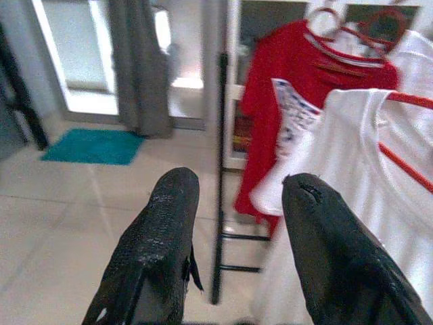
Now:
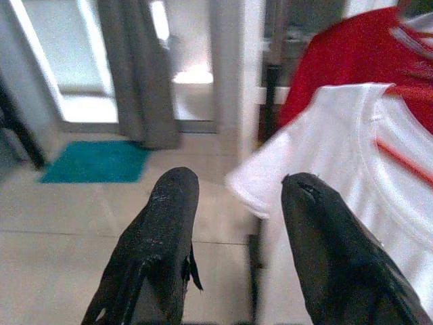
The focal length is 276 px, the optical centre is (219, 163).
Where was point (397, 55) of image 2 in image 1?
[310, 53]
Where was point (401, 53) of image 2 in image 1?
[312, 51]
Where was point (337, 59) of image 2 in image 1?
[275, 56]
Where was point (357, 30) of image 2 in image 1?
[286, 35]
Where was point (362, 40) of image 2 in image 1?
[289, 42]
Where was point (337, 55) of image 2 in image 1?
[275, 53]
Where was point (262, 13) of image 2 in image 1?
[238, 24]
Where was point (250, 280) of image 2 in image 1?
[215, 245]
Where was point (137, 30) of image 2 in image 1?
[138, 34]
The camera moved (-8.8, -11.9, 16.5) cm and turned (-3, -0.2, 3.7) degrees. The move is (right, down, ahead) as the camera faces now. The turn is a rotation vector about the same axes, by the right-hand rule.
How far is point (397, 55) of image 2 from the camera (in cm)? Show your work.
Match in image 1: (310, 53)
Lens distortion: small
With the camera's turn undone = (310, 53) rotated by (3, 0.2, -3.7) degrees = (305, 30)
Disparity in x = 305 − 397 = -92 px
Pixels from centre = 305 − 219 = 86 px
Depth = (focal length × move right − pixels from centre × move ahead) / disparity = (276 × (-8.8) − 86 × 16.5) / (-92) = (-2428.8 − 1419) / (-92) = -3847.8 / (-92) = 41.8 cm
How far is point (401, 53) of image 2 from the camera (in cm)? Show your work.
Match in image 1: (312, 51)
Lens distortion: small
With the camera's turn undone = (312, 51) rotated by (3, 0.2, -3.7) degrees = (307, 28)
Disparity in x = 307 − 401 = -94 px
Pixels from centre = 307 − 219 = 88 px
Depth = (focal length × move right − pixels from centre × move ahead) / disparity = (276 × (-8.8) − 88 × 16.5) / (-94) = (-2428.8 − 1452) / (-94) = -3880.8 / (-94) = 41.3 cm
